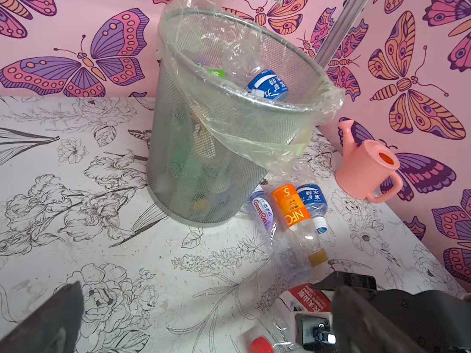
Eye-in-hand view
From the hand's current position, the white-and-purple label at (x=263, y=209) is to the right.
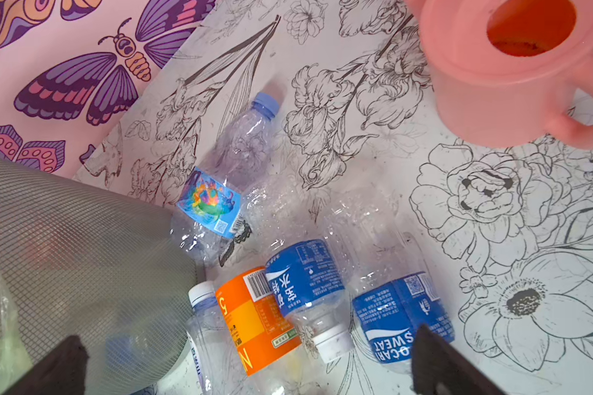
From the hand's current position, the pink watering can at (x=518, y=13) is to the right.
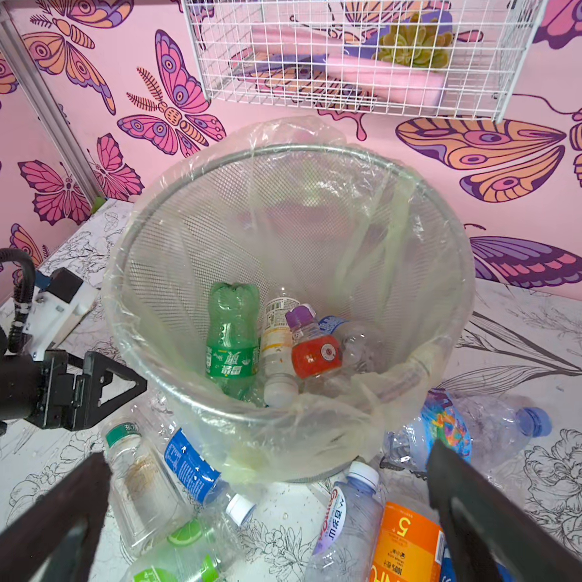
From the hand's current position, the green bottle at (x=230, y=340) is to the left.
